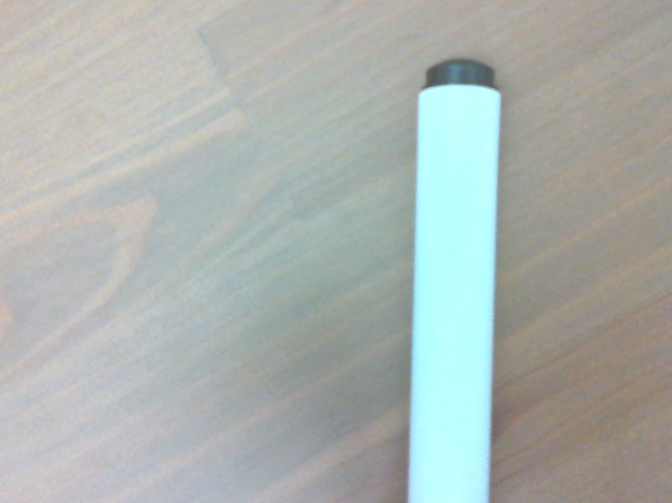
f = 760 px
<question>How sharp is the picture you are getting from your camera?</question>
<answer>Somewhat blurry and grainy.</answer>
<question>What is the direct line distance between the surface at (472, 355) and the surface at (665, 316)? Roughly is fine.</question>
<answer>40 mm</answer>
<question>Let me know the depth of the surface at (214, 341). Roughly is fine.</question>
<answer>155 mm</answer>
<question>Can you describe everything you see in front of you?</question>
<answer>I see a wooden surface with visible grain running diagonally. On the right, a pale white, slightly bluish cylinder that looks like a marker lies upright in the view, with a dark end at the top and its other end cut off by the bottom edge.</answer>
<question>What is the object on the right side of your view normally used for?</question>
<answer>It looks like a marker, which is normally used for writing or drawing.</answer>
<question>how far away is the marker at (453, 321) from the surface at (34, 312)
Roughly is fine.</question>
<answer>86 mm</answer>
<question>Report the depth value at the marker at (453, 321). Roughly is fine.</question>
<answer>137 mm</answer>
